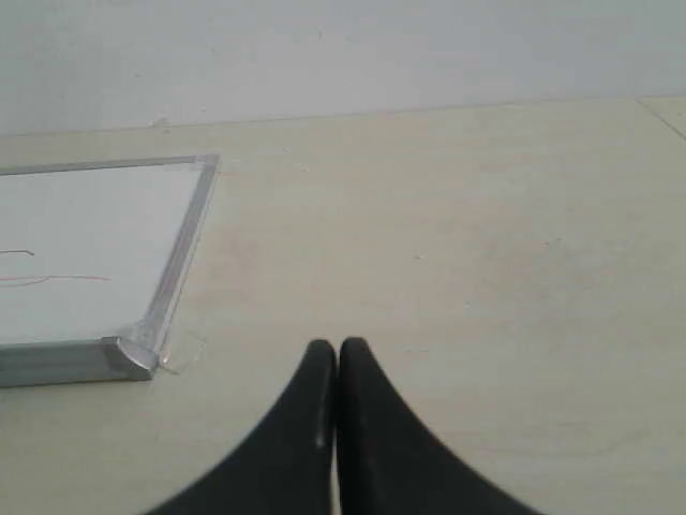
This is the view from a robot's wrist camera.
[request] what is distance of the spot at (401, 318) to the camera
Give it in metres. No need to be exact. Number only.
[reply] 0.37
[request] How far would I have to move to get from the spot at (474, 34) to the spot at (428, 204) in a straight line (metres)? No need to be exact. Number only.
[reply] 0.25
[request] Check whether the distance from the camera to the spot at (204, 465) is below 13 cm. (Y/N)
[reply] N
